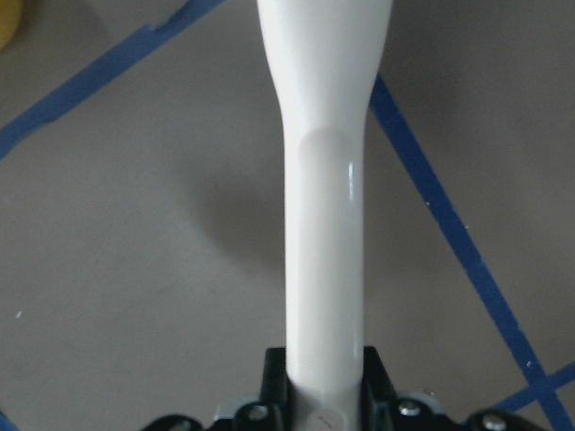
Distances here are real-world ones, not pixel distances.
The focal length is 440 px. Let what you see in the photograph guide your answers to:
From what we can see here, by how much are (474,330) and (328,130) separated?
141 millimetres

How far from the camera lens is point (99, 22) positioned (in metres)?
0.171

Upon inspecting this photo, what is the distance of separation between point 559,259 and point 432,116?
0.092 meters

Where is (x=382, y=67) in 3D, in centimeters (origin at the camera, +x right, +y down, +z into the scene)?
(3.9, -6.1, 17.8)

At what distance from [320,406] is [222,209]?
96mm

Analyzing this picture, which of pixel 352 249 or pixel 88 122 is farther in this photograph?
pixel 88 122

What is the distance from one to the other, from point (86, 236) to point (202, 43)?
9.8 centimetres

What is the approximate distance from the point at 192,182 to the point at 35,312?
3.85 inches

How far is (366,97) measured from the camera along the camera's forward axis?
0.129m

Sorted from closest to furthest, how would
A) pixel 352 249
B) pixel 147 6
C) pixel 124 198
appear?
1. pixel 352 249
2. pixel 147 6
3. pixel 124 198

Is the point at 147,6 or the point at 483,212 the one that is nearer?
the point at 147,6

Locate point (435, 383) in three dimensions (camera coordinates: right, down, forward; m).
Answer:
(0.074, 0.084, 0.217)

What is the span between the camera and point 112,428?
0.221 m

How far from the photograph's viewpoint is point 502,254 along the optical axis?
200mm

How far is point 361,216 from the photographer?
130mm

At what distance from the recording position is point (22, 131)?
0.183 m

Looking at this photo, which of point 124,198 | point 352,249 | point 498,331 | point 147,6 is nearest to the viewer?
point 352,249

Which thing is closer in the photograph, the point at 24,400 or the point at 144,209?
the point at 144,209

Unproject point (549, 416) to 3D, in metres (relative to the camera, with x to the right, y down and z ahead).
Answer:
(0.135, 0.104, 0.223)

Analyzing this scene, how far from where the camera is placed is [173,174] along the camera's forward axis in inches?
7.37

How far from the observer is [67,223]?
19.2cm

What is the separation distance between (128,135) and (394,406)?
0.143m

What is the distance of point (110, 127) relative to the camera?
18.1cm
